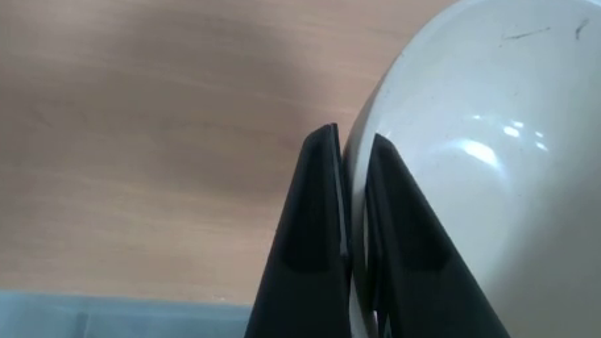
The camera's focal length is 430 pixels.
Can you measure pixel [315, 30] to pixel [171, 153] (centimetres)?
Straight line: 15.8 cm.

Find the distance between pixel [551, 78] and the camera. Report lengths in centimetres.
I'd estimate 15.6 cm.

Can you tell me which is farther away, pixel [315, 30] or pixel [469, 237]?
Pixel [315, 30] is more distant.

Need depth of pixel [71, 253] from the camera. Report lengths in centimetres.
It's 27.4 cm away.

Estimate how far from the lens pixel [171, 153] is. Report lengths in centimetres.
It's roughly 30.6 cm from the lens.

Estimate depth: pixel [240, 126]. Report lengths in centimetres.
Pixel [240, 126] sits about 32.4 cm away.

